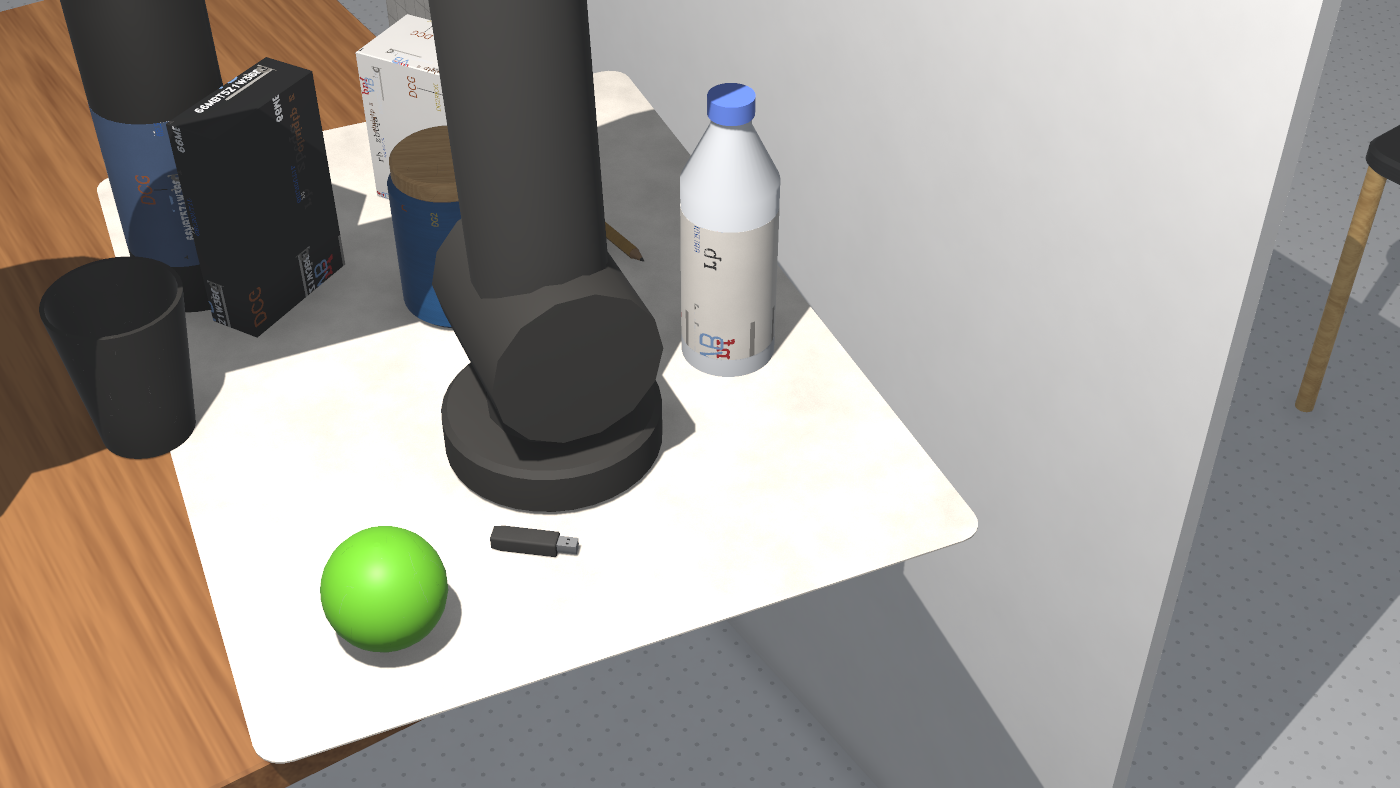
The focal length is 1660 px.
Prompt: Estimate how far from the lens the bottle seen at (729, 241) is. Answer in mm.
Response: It's roughly 1056 mm from the lens.

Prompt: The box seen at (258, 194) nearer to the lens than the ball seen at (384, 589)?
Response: No

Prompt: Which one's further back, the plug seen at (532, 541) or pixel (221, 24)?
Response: Pixel (221, 24) is further.

